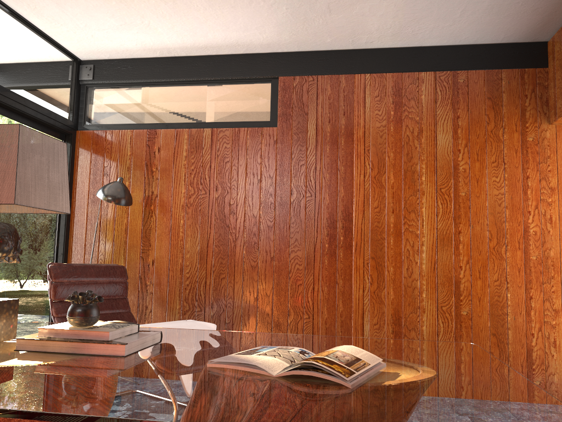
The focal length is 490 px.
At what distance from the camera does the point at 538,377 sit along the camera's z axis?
10.9ft

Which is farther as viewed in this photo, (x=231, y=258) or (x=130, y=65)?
(x=130, y=65)

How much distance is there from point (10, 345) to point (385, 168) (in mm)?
2743

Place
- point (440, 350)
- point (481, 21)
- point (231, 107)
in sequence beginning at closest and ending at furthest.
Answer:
point (440, 350) < point (481, 21) < point (231, 107)

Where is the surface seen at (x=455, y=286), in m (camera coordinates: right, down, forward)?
(1.24, 0.54, 3.47)

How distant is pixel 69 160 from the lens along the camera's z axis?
397 cm

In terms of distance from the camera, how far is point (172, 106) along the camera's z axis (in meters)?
3.98

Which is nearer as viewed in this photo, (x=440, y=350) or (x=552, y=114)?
(x=440, y=350)

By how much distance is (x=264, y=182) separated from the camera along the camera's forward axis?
3.76m

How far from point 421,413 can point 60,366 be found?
37.1 inches

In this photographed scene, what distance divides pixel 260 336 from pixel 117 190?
2.00 m

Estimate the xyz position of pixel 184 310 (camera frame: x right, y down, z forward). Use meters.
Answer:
(-0.74, 0.77, 3.75)

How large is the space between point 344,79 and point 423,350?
2.55 meters

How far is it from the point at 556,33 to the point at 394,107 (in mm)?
1188

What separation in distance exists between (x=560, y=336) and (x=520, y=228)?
0.78 m

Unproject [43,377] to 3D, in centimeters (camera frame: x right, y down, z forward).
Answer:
(-58, 41, 119)

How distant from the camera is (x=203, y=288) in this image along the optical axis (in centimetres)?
374

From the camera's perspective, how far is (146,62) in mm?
4014

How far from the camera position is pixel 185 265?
12.4 ft

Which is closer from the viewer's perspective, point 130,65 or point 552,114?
point 552,114

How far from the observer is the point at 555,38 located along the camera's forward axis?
341cm

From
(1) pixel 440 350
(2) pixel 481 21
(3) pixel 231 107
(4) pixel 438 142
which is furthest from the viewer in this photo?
(3) pixel 231 107

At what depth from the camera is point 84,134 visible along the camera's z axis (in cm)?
403
